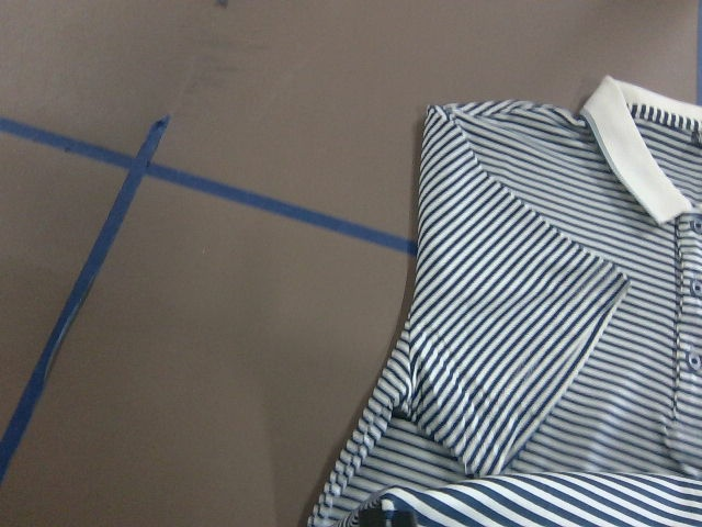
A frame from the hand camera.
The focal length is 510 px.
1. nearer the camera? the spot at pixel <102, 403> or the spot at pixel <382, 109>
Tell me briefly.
The spot at pixel <102, 403>, by the look of it.
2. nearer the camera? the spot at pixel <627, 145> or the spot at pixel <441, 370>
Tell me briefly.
The spot at pixel <441, 370>, by the look of it.
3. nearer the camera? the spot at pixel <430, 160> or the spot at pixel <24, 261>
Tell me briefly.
The spot at pixel <24, 261>, by the look of it.
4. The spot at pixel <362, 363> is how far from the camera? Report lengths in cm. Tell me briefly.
Maybe 31.6 cm.
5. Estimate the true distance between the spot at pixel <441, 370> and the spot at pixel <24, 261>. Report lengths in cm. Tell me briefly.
Roughly 26.4 cm in a straight line.
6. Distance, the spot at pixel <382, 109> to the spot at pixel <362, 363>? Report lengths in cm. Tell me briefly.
My estimate is 18.9 cm.
